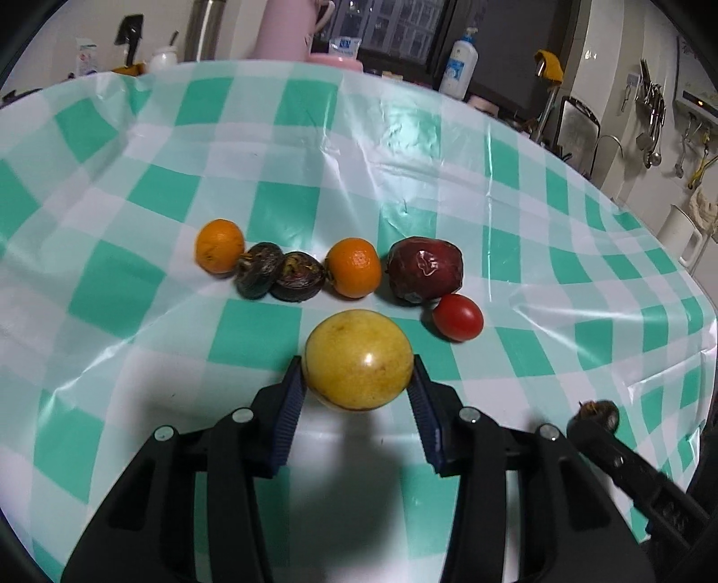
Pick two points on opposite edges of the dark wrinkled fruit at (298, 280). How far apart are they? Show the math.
True span ≈ 3.8 cm
Edges: (290, 301), (310, 255)
Apparent span = √((310 - 290)² + (301 - 255)²) = 50 px
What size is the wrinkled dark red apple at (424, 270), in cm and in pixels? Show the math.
True span ≈ 4.9 cm
Edges: (424, 237), (424, 301)
Apparent span = 301 - 237 = 64 px
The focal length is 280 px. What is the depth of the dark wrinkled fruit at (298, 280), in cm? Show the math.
Distance from the camera = focal length · true span / apparent span = 280 · 3.8 / 50 = 21.3 cm
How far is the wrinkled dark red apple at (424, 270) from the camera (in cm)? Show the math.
Distance from the camera = focal length · true span / apparent span = 280 · 4.9 / 64 = 21.4 cm
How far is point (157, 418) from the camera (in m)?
0.110
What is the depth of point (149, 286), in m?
0.145
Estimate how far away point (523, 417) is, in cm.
16.2
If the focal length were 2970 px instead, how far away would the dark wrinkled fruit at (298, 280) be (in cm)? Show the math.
Distance from the camera = focal length · true span / apparent span = 2970 · 3.8 / 50 = 225.7 cm
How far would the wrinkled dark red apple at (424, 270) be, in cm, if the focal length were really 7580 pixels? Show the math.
Distance from the camera = focal length · true span / apparent span = 7580 · 4.9 / 64 = 580.3 cm
